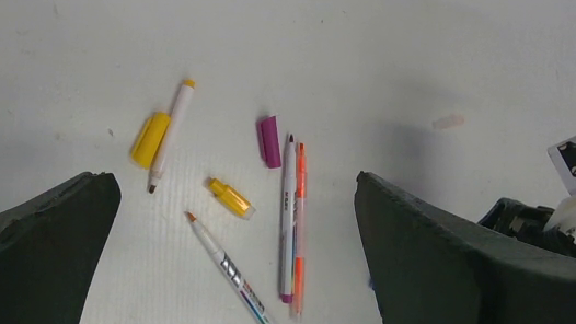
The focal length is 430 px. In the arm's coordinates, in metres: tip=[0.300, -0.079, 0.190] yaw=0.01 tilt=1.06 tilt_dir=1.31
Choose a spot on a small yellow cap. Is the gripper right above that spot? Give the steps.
Small yellow cap: at (148, 141)
Going straight down, the gripper lands at: (129, 182)
Gap right in the picture: about 0.011 m
Gap up in the picture: about 0.029 m
Picture right, in the arm's axes = (cos(yaw), sin(yaw)) = (cos(0.01), sin(0.01)) = (1.000, 0.010)
Picture up, in the arm's axes = (-sin(yaw), cos(yaw)) = (-0.010, 1.000)
Move = gap right * picture right + gap up * picture up = 0.011 * (1.000, 0.010) + 0.029 * (-0.010, 1.000) = (0.011, 0.029) m
Goal = tip + move = (0.300, -0.079) + (0.011, 0.029) = (0.311, -0.050) m
Length of the move = sqrt(0.011^2 + 0.029^2) = 0.031 m
Lined up (within 0.02 m)? 0.031 >= 0.02, so no
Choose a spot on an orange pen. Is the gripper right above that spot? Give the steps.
Orange pen: at (299, 234)
Going straight down, the gripper lands at: (129, 182)
Gap right in the picture: about 0.138 m
Gap up in the picture: about -0.042 m
Picture right, in the arm's axes = (cos(yaw), sin(yaw)) = (cos(0.01), sin(0.01)) = (1.000, 0.010)
Picture up, in the arm's axes = (-sin(yaw), cos(yaw)) = (-0.010, 1.000)
Move = gap right * picture right + gap up * picture up = 0.138 * (1.000, 0.010) + (-0.042) * (-0.010, 1.000) = (0.138, -0.041) m
Goal = tip + move = (0.300, -0.079) + (0.138, -0.041) = (0.438, -0.120) m
Length of the move = sqrt(0.138^2 + (-0.041)^2) = 0.144 m
Lined up (within 0.02 m)? 0.144 >= 0.02, so no
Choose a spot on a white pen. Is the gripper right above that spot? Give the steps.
White pen: at (185, 95)
Going straight down, the gripper lands at: (129, 182)
Gap right in the picture: about 0.039 m
Gap up in the picture: about 0.064 m
Picture right, in the arm's axes = (cos(yaw), sin(yaw)) = (cos(0.01), sin(0.01)) = (1.000, 0.010)
Picture up, in the arm's axes = (-sin(yaw), cos(yaw)) = (-0.010, 1.000)
Move = gap right * picture right + gap up * picture up = 0.039 * (1.000, 0.010) + 0.064 * (-0.010, 1.000) = (0.038, 0.064) m
Goal = tip + move = (0.300, -0.079) + (0.038, 0.064) = (0.338, -0.015) m
Length of the move = sqrt(0.038^2 + 0.064^2) = 0.074 m
Lined up (within 0.02 m)? 0.074 >= 0.02, so no
